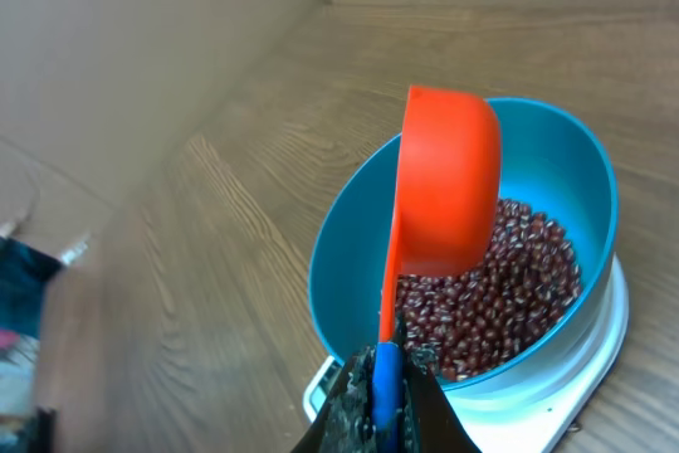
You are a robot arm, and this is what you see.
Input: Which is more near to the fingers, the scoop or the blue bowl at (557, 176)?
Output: The scoop — that one's closer.
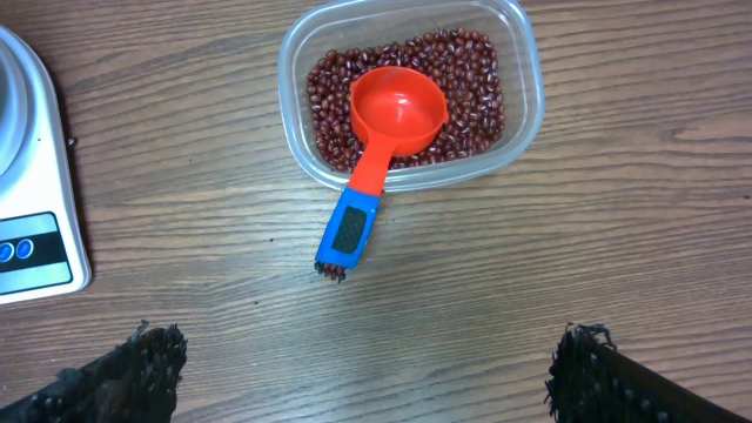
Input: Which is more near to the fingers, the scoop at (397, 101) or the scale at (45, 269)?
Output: The scoop — that one's closer.
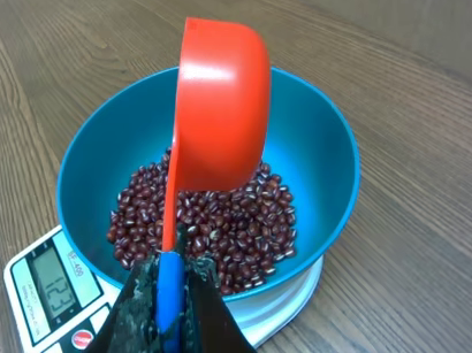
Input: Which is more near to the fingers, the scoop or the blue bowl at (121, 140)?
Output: The scoop — that one's closer.
